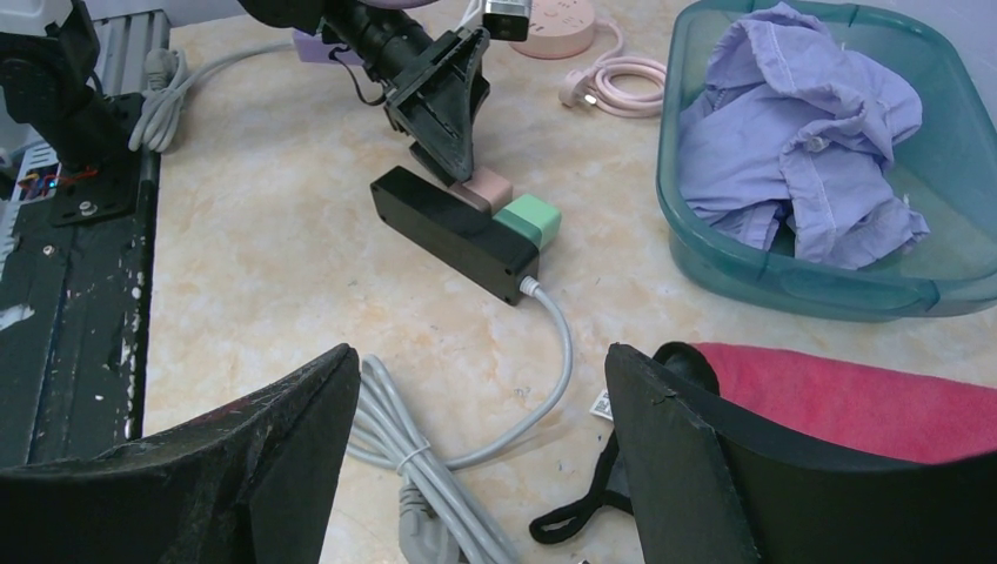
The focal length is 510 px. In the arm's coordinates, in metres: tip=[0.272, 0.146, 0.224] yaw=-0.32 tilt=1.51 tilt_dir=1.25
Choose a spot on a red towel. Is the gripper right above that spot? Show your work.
Red towel: pixel (891, 414)
Where the gripper would land: (489, 516)
Gap right in the image: about 0.267 m
Gap up in the image: about 0.057 m
Image right, in the arm's axes = (cos(yaw), sin(yaw)) = (cos(-0.32), sin(-0.32)) = (0.949, -0.315)
Image up, in the arm's axes = (-sin(yaw), cos(yaw)) = (0.315, 0.949)
Move = gap right * image right + gap up * image up = 0.267 * (0.949, -0.315) + 0.057 * (0.315, 0.949) = (0.271, -0.030) m
New position = tip + move = (0.272, 0.146) + (0.271, -0.030) = (0.543, 0.116) m
Distance to move = sqrt(0.271^2 + (-0.030)^2) = 0.273 m
Lined up (within 0.02 m)? 0.273 >= 0.02, so no
